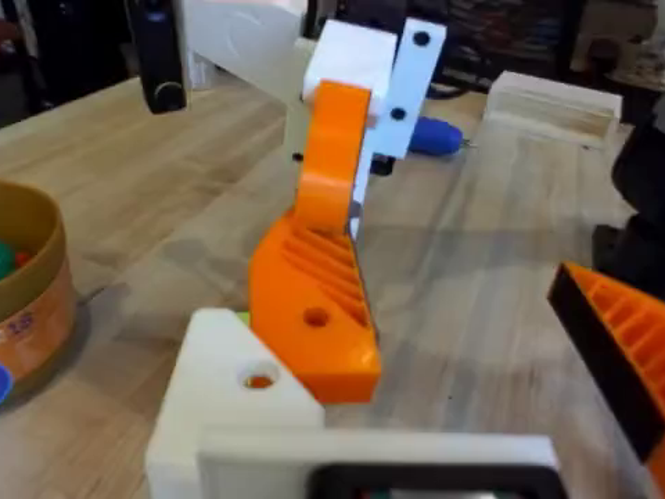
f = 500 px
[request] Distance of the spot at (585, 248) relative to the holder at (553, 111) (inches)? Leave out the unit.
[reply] 13.0
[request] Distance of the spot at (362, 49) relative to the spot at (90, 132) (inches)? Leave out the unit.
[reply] 22.3
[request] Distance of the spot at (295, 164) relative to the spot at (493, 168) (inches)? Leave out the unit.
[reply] 10.1
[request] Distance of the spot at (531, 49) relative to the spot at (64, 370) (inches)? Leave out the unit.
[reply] 67.4
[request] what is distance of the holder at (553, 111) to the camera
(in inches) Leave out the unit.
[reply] 30.3
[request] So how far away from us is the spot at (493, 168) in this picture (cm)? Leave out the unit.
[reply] 65.8
